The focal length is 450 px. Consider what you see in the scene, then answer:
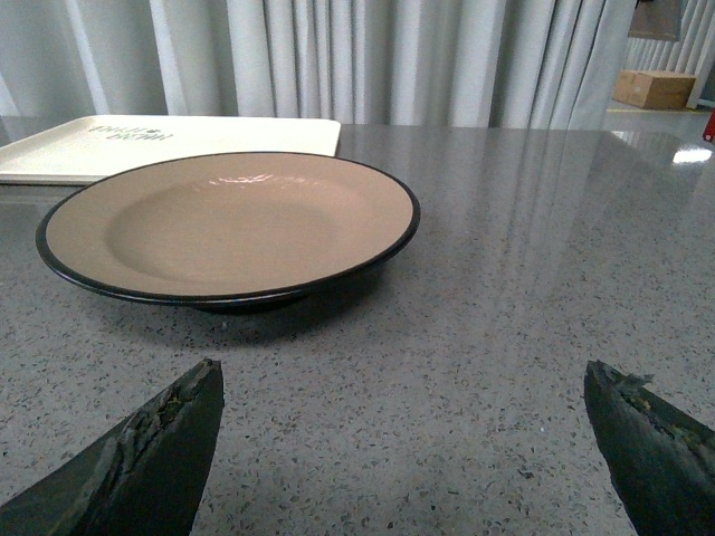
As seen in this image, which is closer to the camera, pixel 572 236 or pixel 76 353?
pixel 76 353

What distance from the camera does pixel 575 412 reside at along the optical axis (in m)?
0.20

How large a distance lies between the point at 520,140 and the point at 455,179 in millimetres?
216

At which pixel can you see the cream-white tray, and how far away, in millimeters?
[67,156], 533 millimeters

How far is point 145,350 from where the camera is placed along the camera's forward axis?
0.23 metres

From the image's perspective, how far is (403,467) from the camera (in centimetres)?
17.4

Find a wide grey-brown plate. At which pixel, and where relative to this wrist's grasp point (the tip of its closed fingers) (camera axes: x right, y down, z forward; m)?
(236, 218), offset (-0.098, -0.063, 0.230)

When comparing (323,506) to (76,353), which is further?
(76,353)

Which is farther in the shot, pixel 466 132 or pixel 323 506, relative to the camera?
pixel 466 132

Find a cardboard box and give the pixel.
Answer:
(661, 88)

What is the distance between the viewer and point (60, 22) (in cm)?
68.0

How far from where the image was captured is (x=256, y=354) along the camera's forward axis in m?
0.23

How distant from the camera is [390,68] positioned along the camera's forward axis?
2.262 ft

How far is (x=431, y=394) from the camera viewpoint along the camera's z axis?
0.683ft

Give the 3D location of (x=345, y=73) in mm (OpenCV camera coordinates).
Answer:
(-18, -298, 659)

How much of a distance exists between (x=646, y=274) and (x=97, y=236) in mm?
358

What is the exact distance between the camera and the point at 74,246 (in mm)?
231

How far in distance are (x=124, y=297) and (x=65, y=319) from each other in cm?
9.9

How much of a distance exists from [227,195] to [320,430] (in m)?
0.22

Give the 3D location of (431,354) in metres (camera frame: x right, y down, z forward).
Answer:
(0.039, 0.043, 0.234)
